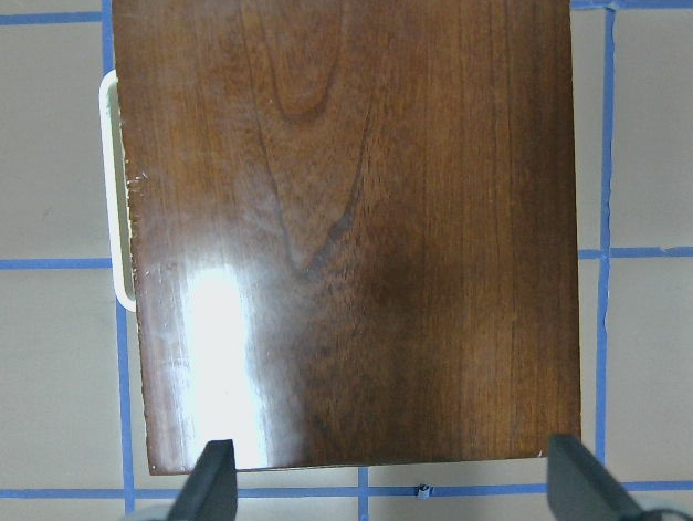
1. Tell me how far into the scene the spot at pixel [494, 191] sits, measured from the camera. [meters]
about 0.297 meters
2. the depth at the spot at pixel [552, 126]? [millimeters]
about 294 millimeters
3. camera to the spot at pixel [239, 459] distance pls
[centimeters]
about 30.6 centimeters
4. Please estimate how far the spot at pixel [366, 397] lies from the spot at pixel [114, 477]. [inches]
about 14.5 inches
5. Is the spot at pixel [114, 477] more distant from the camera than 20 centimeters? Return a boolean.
true
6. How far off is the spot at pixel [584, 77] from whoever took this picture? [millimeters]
about 500 millimeters
